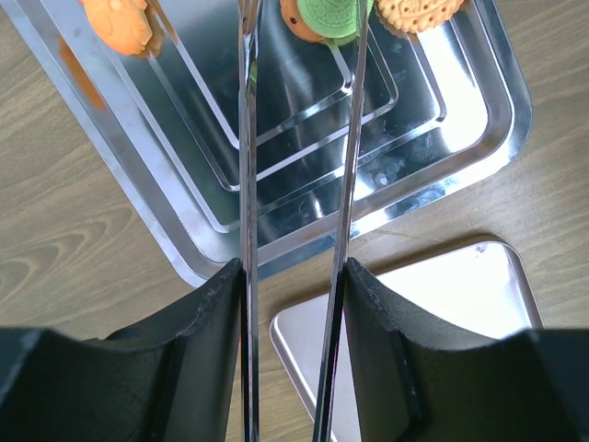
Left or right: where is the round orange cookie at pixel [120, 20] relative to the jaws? left
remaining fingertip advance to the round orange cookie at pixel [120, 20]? 0.153 m
